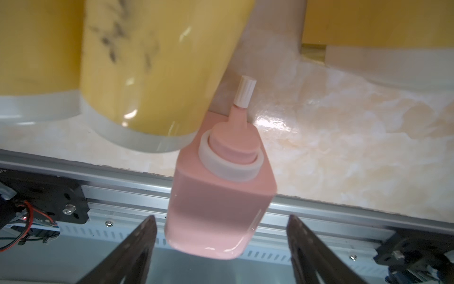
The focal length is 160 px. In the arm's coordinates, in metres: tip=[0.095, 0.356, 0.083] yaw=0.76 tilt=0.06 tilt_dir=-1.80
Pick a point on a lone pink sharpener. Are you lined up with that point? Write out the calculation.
Lone pink sharpener: at (218, 196)
Where the gripper would land: (222, 226)
Error right in the picture ≈ -0.002 m
Error up in the picture ≈ 0.028 m
Picture right, in the arm's axes = (cos(yaw), sin(yaw)) = (cos(0.76), sin(0.76)) = (0.725, 0.689)
Picture up, in the arm's axes = (-sin(yaw), cos(yaw)) = (-0.689, 0.725)
Move = error right × picture right + error up × picture up = -0.002 × (0.725, 0.689) + 0.028 × (-0.689, 0.725) = (-0.021, 0.019) m
Target = tip + move = (0.095, 0.356) + (-0.021, 0.019) = (0.074, 0.375) m
Length of the move = √((-0.021)² + 0.019²) = 0.028 m
Lined up (within 0.02 m)? 0.028 ≥ 0.02, so no
